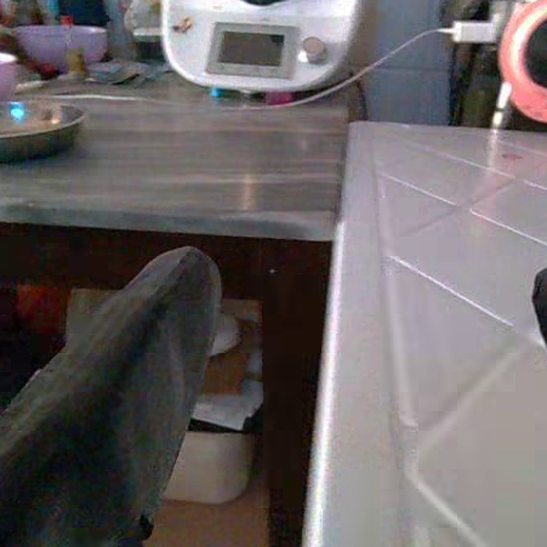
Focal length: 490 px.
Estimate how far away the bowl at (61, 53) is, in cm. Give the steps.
Real size ≈ 7.4 cm
Edges: (61, 26), (61, 69)
Size in pixels = 69 - 26 = 43 px
Distance = focal length · real size / size in pixels = 490 · 7.4 / 43 = 84.3 cm
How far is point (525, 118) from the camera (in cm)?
65.3
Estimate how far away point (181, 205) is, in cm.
38.3
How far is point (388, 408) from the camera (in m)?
0.207
